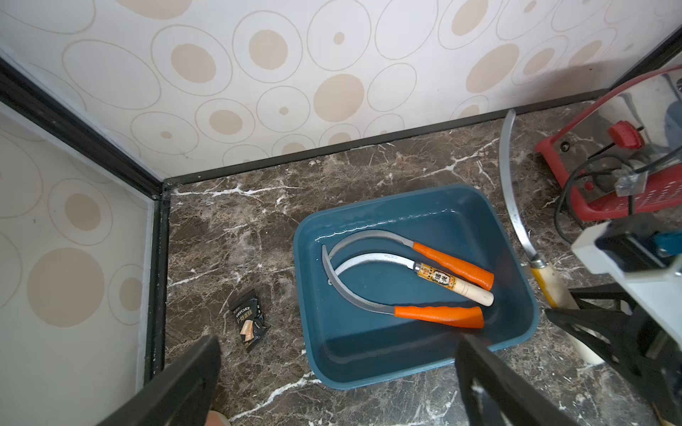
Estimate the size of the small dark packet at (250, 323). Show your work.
True span ≈ 7.4 cm
Edges: (241, 298), (258, 342)
Apparent span = √((258 − 241)² + (342 − 298)²) = 47 px
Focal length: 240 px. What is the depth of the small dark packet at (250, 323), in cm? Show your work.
Depth = focal length × true span / apparent span = 240 × 7.4 / 47 = 37.8 cm
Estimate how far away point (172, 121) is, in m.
0.429
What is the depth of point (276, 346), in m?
0.400
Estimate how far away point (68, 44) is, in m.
0.300
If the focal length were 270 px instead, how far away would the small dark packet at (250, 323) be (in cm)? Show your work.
Depth = focal length × true span / apparent span = 270 × 7.4 / 47 = 42.5 cm
